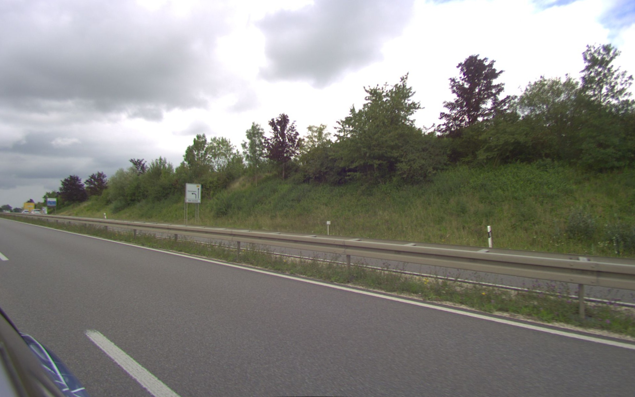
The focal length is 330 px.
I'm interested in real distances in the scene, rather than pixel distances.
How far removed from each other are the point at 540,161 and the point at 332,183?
1548 centimetres

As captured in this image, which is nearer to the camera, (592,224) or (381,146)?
(592,224)

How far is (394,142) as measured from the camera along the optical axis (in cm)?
2662

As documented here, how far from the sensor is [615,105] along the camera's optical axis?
17531 millimetres

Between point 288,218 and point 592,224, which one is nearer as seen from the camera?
point 592,224

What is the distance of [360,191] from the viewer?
2642cm

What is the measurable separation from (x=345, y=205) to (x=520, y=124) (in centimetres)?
1325

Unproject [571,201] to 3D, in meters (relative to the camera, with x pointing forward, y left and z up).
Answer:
(17.12, -13.46, -0.23)

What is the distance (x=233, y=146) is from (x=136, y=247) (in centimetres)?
3624

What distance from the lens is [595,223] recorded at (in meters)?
14.4

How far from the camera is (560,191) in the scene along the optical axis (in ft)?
58.7

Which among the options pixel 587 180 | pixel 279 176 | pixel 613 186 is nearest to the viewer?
pixel 613 186

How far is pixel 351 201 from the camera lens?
26978mm

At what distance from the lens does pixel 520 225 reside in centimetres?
1671

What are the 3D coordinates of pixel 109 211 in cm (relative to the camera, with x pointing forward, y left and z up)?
(5810, 3576, -234)

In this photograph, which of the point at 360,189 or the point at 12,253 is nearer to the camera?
the point at 12,253

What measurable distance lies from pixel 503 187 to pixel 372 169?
1034 cm

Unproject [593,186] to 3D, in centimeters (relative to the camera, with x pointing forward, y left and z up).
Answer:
(1792, -1526, 60)

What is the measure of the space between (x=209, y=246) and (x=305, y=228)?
13.7m

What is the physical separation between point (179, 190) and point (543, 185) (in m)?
48.4

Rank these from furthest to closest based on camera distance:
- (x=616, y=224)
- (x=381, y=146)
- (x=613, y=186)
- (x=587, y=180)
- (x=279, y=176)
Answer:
(x=279, y=176) → (x=381, y=146) → (x=587, y=180) → (x=613, y=186) → (x=616, y=224)

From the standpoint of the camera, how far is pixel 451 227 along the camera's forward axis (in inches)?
753

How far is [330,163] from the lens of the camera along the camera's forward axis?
98.5 feet
